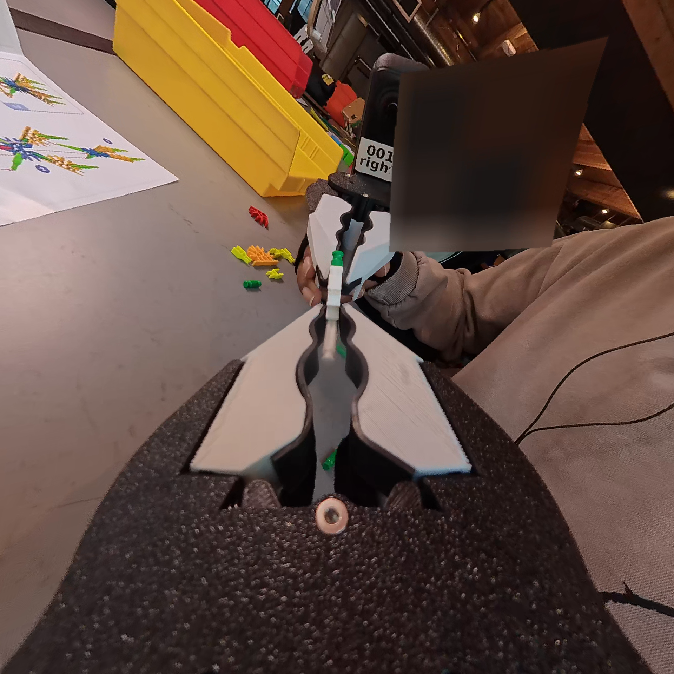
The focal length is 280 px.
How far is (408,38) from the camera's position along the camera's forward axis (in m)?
4.948

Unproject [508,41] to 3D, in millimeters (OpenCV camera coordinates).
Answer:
(2519, -4347, 4162)

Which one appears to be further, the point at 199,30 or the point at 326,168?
the point at 326,168

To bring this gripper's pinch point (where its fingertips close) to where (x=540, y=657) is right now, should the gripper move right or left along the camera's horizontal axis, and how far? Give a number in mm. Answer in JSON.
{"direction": "right", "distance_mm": 27}

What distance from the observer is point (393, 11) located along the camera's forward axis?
4.850m

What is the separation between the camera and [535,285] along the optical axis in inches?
14.31

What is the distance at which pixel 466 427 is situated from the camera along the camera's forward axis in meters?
0.074

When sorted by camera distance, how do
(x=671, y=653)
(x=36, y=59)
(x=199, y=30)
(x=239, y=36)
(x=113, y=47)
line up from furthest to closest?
(x=239, y=36)
(x=113, y=47)
(x=199, y=30)
(x=36, y=59)
(x=671, y=653)

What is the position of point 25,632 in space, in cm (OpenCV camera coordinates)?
(-9.5, 9.0, 8.6)

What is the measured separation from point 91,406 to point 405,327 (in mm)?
350

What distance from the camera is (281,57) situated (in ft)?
1.721

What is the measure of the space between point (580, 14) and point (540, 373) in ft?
14.525

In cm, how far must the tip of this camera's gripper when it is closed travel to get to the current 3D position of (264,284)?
15.4

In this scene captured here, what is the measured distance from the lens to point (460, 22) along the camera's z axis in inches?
194.70

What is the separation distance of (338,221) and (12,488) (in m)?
0.201

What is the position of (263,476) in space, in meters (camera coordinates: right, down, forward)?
(-0.017, 0.032, 0.064)

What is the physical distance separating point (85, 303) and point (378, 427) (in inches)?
7.05

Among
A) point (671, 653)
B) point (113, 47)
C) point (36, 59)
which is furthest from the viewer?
point (113, 47)

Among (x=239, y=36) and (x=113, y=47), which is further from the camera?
(x=239, y=36)

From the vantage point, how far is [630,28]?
2.557 metres

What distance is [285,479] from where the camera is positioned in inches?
2.78

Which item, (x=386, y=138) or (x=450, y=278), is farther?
(x=450, y=278)

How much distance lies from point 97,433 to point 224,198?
297mm

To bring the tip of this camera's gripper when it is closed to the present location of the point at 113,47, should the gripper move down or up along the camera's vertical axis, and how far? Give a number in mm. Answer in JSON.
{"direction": "up", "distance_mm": 368}

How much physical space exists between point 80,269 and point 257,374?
0.157 metres

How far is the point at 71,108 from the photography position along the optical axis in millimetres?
251

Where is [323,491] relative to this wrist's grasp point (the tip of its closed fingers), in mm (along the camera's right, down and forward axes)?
(-9, 115, 31)
